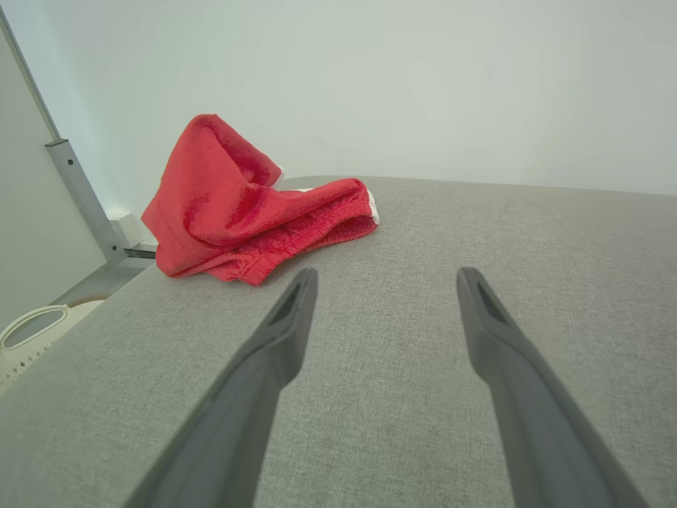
Let me know the depth of the white basket seen at <16, 338>. [m] Just the number. Answer: 0.67
Let me know the depth of the metal post seen at <79, 191>. [m] Just the number. Answer: 0.81
Let me know the depth of the spot at pixel <8, 89>. [m] Just the number. Answer: 0.69
Let me know the depth of the spot at pixel <592, 394>. [m] Just the number. Answer: 0.17
Let me know the depth of the spot at pixel <195, 308>. [m] Just the number. Answer: 0.29
Let me know the depth of the garment seen at <242, 212>. [m] Just the number. Answer: 0.30
Tell me which of the spot at pixel <258, 200> and the spot at pixel <18, 179> is more distant from the lens. Answer: spot at pixel <18, 179>
What's the camera's distance to the spot at pixel <230, 226> in m? Just the number. Answer: 0.29
